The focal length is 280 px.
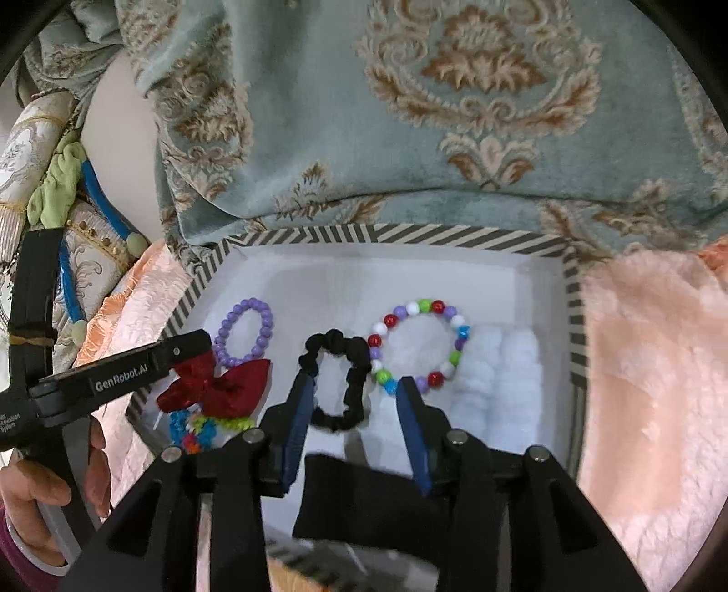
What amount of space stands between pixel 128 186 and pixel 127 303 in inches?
13.17

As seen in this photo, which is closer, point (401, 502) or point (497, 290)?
point (401, 502)

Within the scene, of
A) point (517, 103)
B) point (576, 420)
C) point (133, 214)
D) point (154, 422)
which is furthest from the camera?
point (133, 214)

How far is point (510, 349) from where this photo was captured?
0.121 meters

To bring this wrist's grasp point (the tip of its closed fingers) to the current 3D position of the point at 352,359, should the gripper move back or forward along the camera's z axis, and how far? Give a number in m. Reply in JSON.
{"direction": "forward", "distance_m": 0.043}

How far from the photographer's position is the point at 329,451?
0.155 metres

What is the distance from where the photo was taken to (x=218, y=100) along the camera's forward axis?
245mm

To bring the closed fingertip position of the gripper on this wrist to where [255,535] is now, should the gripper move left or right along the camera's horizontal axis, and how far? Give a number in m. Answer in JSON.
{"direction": "left", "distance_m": 0.021}

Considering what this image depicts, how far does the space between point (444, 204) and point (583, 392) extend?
0.173 metres

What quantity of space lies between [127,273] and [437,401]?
31.51 inches

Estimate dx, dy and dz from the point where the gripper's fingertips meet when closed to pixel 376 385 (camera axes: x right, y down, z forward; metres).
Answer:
(0.014, 0.010, 0.041)

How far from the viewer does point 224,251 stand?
28.5 centimetres

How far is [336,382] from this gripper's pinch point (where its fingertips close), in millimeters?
53

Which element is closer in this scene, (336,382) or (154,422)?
(336,382)

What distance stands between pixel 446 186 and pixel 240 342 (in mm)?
219

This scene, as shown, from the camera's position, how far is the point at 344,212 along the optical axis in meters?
0.245

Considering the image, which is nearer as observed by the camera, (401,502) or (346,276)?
(401,502)

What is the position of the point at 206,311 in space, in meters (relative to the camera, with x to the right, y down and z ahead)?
(-0.154, 0.001, 0.268)

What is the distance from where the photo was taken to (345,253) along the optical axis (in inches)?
9.27

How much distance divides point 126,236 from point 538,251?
877mm

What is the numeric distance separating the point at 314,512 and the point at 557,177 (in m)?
0.281

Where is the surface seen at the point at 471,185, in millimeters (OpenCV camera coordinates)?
(97, -101, 193)

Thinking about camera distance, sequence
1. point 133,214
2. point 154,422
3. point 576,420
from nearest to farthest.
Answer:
point 576,420 < point 154,422 < point 133,214

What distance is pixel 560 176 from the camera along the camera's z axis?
0.157 m

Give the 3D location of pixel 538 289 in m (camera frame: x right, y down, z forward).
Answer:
(0.128, -0.015, 0.160)

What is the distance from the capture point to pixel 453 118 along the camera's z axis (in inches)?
6.71

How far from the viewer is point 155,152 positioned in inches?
11.63
